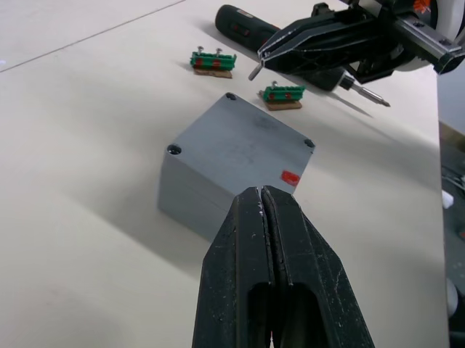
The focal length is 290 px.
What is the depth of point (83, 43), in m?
0.268
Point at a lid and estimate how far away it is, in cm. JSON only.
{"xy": [244, 137], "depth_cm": 16.9}
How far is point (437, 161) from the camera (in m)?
0.336
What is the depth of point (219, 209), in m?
0.153
